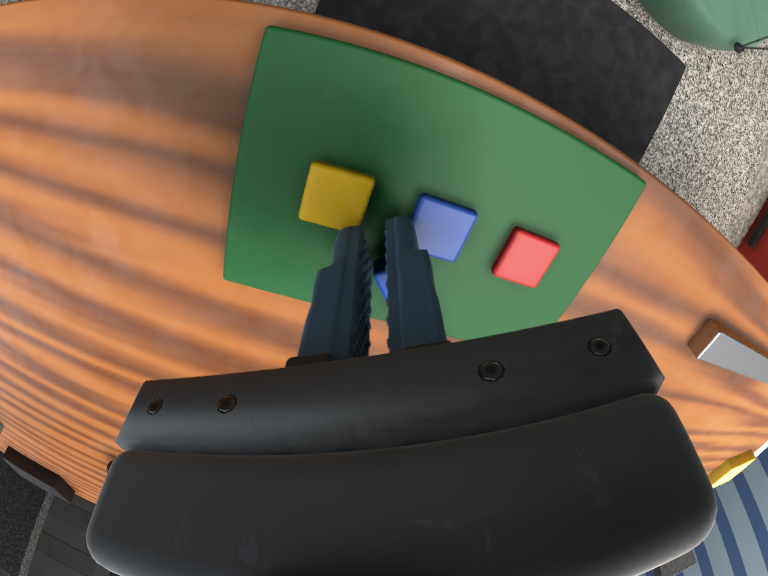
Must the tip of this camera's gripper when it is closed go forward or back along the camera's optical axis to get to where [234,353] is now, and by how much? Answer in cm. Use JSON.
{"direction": "forward", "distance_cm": 6.1}

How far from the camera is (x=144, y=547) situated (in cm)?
4.0

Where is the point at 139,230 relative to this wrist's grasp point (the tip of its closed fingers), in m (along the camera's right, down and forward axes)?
(-0.126, -0.011, 0.008)

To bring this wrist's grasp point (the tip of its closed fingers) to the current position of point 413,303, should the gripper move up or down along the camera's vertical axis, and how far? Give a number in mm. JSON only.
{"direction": "down", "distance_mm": 23}

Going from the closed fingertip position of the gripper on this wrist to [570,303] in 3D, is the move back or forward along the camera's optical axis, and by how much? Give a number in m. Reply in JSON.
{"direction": "forward", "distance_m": 0.030}

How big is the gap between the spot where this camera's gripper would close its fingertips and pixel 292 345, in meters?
0.093

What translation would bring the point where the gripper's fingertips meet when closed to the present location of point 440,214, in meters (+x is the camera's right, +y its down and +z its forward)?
(0.025, -0.010, -0.007)

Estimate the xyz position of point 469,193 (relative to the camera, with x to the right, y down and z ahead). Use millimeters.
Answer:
(35, -39, 145)

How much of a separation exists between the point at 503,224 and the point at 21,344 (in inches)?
16.14

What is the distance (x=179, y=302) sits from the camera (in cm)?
18.8

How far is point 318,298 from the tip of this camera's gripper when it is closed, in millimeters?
51

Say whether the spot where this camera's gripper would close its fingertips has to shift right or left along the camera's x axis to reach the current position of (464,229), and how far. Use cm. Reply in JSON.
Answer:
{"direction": "right", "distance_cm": 3.6}

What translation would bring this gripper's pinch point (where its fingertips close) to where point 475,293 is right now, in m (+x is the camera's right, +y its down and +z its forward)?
(0.047, 0.022, 0.024)

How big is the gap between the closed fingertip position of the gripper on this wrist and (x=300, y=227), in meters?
0.035

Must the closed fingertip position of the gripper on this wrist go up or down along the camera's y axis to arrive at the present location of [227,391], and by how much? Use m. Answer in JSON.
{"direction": "down", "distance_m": 0.041}

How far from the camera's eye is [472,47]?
2.256ft

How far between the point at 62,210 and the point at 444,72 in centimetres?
21.3

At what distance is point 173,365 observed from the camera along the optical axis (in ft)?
0.727

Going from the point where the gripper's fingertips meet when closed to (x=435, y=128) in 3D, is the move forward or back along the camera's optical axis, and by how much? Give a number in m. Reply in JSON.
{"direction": "back", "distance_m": 0.023}

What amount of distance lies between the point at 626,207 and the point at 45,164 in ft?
1.004
